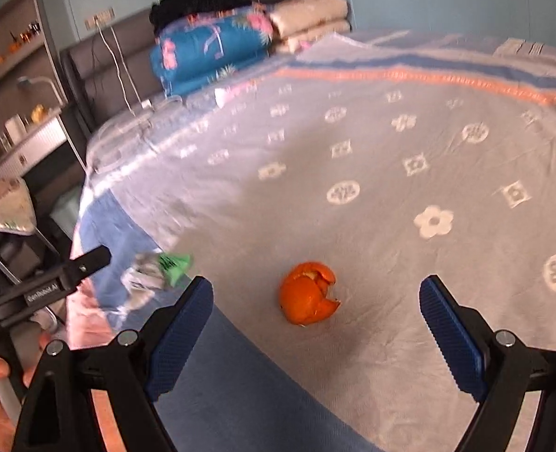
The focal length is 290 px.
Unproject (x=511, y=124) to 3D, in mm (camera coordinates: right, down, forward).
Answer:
(361, -153, 317)

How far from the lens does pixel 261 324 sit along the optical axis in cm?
26.9

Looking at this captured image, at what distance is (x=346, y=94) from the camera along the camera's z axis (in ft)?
1.929

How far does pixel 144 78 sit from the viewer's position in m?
1.504

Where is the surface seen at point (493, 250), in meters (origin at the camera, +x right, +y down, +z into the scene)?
(0.213, 0.030, 0.228)

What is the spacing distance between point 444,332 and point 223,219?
0.362 metres

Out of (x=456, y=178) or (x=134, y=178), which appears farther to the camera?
(x=134, y=178)

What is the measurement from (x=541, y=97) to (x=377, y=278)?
0.511 m

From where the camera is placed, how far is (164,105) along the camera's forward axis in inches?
50.84

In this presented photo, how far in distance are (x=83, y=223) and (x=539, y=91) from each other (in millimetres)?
1067

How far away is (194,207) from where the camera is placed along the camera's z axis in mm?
463

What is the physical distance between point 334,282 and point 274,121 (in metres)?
0.446

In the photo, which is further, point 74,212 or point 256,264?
point 74,212

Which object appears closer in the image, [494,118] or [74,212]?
[494,118]

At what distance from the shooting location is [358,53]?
771mm

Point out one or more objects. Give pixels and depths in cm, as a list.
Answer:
- bed [409,195]: 32.6 cm

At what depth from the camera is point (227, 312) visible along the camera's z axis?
291mm

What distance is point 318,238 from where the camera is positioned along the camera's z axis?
0.331 m
